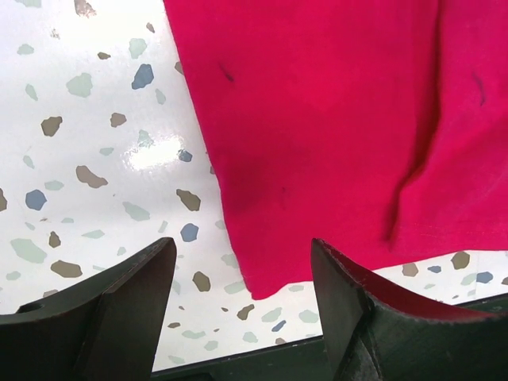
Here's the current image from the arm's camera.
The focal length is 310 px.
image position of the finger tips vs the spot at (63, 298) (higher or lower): higher
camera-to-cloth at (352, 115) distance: 18.2 cm
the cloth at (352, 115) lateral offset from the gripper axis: right by 6.3 cm
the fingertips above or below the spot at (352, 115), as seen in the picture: below
